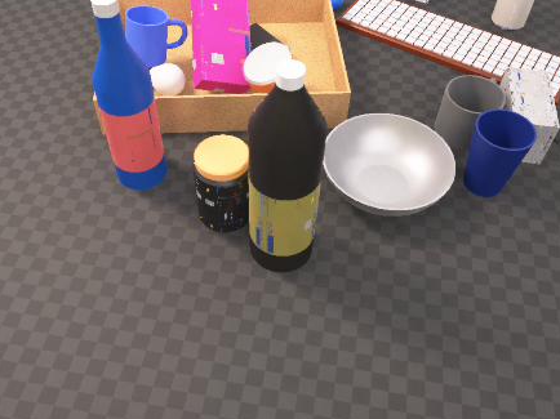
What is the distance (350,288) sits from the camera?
80.2 cm

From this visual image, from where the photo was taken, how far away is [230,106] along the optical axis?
0.938 metres

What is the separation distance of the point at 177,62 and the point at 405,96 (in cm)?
41.6

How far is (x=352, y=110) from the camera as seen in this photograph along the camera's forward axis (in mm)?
1020

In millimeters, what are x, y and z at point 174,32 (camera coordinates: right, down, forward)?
(-203, -341, 1139)

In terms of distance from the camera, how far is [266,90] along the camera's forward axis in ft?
3.143

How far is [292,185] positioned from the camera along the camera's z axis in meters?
0.671

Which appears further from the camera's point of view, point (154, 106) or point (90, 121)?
point (90, 121)

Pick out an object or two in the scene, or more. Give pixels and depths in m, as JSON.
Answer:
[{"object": "bottle", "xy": [127, 101], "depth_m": 0.761}, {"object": "can", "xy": [265, 66], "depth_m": 0.954}, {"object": "bowl", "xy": [389, 164], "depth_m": 0.938}, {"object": "bulb", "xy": [167, 79], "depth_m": 0.983}]

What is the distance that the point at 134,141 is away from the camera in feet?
2.681

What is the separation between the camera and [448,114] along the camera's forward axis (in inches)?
36.96

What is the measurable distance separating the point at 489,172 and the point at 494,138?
2.69 inches

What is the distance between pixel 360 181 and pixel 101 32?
0.431 metres

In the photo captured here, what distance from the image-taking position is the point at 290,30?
3.786 feet

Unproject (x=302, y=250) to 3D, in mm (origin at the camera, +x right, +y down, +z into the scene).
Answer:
(30, 54, 789)

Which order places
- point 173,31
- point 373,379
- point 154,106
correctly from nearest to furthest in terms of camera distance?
point 373,379 < point 154,106 < point 173,31

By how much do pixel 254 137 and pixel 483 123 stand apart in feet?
1.302

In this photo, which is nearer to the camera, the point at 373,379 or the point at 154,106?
the point at 373,379
